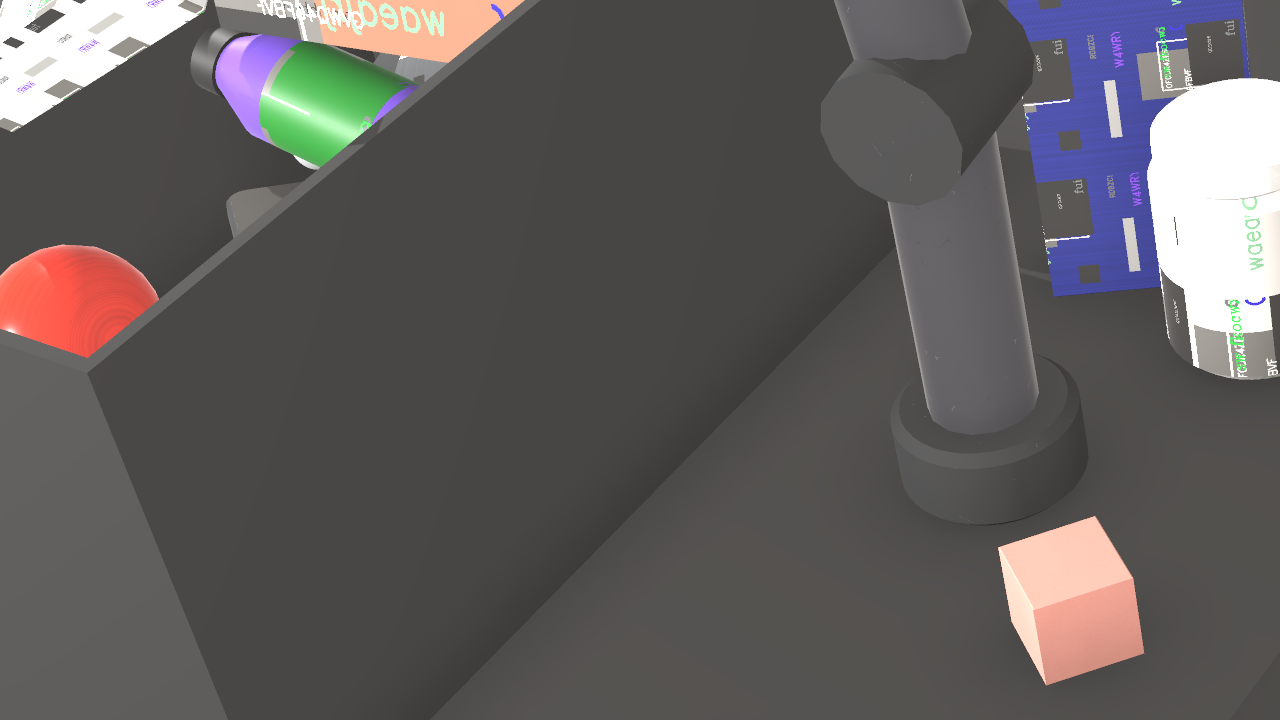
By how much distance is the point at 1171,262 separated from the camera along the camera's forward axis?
3.609 ft

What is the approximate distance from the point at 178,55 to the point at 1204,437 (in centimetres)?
49.0

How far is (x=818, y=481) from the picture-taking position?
112.4 centimetres

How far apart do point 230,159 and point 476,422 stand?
33.4 centimetres

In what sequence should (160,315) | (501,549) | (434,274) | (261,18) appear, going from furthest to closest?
(261,18) > (501,549) > (434,274) > (160,315)

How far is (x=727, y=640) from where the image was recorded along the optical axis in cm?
106.2

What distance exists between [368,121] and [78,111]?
0.158 m

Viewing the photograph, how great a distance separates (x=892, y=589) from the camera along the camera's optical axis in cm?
106.5

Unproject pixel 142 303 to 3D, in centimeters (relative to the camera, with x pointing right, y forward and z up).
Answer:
(-18.5, 107.9, 2.1)

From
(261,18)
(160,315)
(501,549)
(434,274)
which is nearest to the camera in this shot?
(160,315)

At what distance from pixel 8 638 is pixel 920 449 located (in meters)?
0.340

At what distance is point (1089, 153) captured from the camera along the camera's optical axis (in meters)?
1.142

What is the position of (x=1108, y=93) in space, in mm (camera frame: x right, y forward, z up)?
(182, 1124, 103)

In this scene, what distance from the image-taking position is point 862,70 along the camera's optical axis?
977mm

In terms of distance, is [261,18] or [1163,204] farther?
[261,18]

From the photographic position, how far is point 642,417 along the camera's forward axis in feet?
3.686

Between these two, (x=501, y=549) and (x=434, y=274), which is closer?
(x=434, y=274)

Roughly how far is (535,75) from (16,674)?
292mm

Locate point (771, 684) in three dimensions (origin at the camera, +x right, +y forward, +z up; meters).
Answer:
(0.047, 1.038, -0.116)

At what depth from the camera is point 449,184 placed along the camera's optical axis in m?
1.003

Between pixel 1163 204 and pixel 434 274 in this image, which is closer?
pixel 434 274

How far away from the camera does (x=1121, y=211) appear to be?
1.157 m

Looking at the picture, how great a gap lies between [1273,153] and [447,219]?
0.304 meters
